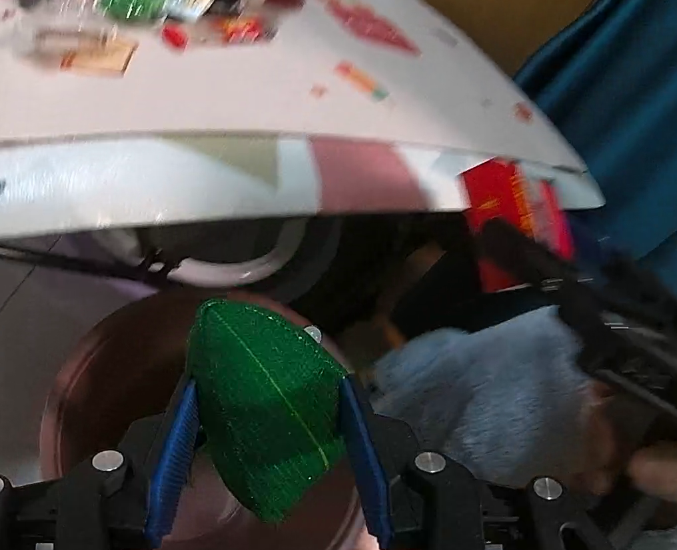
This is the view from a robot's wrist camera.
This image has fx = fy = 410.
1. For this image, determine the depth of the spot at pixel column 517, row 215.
roughly 0.167 m
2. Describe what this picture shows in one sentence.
A gripper with blue-lined fingers holds a green, leaf-like object over a round bin beside a white table with small items on it, while another black gripper holds a red item on the right.
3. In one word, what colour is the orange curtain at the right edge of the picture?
Blue
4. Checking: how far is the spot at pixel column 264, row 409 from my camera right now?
roughly 0.113 m
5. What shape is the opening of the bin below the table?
Round
